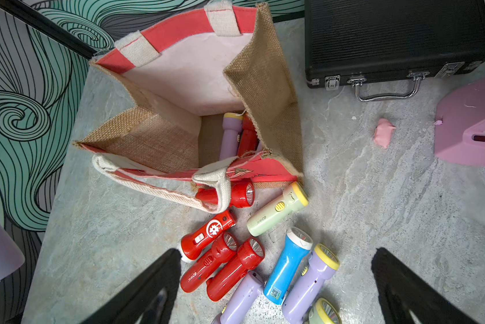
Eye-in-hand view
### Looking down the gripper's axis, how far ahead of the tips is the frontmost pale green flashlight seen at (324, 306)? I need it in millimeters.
approx. 119 millimeters

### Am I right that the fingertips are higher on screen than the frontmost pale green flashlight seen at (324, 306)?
yes

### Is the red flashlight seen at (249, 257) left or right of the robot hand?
left

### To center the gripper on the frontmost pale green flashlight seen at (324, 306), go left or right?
right

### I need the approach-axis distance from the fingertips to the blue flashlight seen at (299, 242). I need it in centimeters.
approx. 16.3 centimeters

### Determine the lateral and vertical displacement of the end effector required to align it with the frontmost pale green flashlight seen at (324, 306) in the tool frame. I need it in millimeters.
86 millimeters to the right, then 276 millimeters down

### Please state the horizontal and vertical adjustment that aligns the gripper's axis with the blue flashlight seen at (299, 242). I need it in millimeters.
45 millimeters to the right, then 187 millimeters down

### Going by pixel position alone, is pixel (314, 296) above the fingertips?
no

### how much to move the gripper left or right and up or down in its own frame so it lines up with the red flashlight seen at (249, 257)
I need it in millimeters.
42 millimeters to the left, then 227 millimeters down

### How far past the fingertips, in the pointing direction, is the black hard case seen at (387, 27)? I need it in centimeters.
approx. 35.3 centimeters

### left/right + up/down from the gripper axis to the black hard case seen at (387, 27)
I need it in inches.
8.3 inches to the right, then 4.5 inches up

